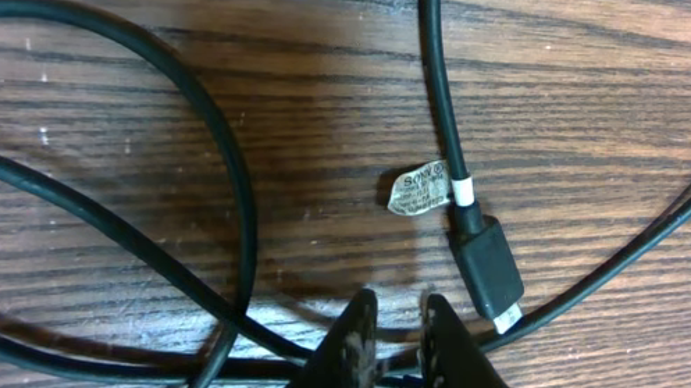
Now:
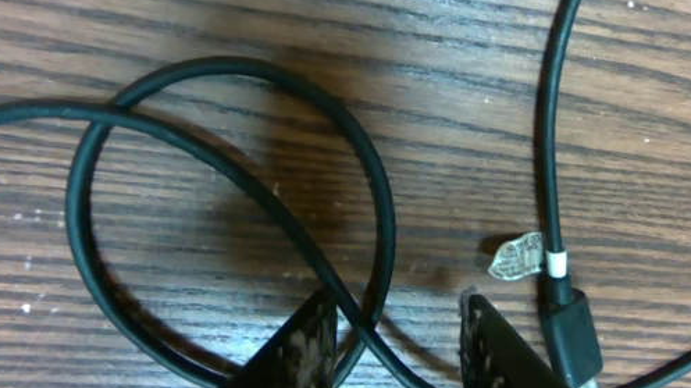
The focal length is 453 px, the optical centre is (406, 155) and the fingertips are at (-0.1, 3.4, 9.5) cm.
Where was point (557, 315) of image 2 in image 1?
[468, 245]
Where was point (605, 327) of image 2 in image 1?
[526, 251]
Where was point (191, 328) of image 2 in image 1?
[60, 314]
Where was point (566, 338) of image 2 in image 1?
[481, 268]
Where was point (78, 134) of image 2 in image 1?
out of view
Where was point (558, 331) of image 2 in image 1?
[471, 262]
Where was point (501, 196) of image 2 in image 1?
[393, 125]
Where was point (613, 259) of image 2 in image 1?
[526, 180]
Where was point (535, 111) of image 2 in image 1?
[419, 25]
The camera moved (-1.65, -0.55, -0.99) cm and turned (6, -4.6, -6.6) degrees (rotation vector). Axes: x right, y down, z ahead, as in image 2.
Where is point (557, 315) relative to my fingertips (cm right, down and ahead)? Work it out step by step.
In image 1: (468, 245)
Lens distortion: small
With the camera's turn undone = (468, 245) rotated by (-6, 4.6, 6.6) degrees = (494, 306)
Parallax in x = 494 - 557 = -63 px
Pixels from centre = 494 - 406 = 88 px
Depth = (focal length × move right - pixels from centre × move ahead) / parallax = (453 × (-1.65) - 88 × (-0.99)) / (-63) = (-747.45 - (-87.12)) / (-63) = -660.33 / (-63) = 10.5 cm
Right of the camera = (x - centre x) × depth / focal length = (557 - 406) × 10.5 / 453 = 3.5 cm
Down from the camera = (y - centre y) × depth / focal length = (315 - 155) × 10.5 / 453 = 3.7 cm
Offset = (right, down, depth) - fingertips = (3.5, 3.7, 10.5) - (-0.1, 3.4, 9.5) = (3.6, 0.3, 1.0) cm
Between the fingers? maybe
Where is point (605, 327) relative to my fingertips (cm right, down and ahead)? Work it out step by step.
In image 1: (526, 251)
Lens distortion: small
With the camera's turn undone = (526, 251) rotated by (-6, 4.6, 6.6) degrees = (555, 321)
Parallax in x = 555 - 605 = -50 px
Pixels from centre = 555 - 406 = 149 px
Depth = (focal length × move right - pixels from centre × move ahead) / parallax = (453 × (-1.65) - 149 × (-0.99)) / (-50) = (-747.45 - (-147.51)) / (-50) = -599.94 / (-50) = 12.0 cm
Right of the camera = (x - centre x) × depth / focal length = (605 - 406) × 12.0 / 453 = 5.3 cm
Down from the camera = (y - centre y) × depth / focal length = (327 - 155) × 12.0 / 453 = 4.6 cm
Offset = (right, down, depth) - fingertips = (5.3, 4.6, 12.0) - (-0.1, 3.4, 9.5) = (5.4, 1.2, 2.5) cm
Between the fingers? no
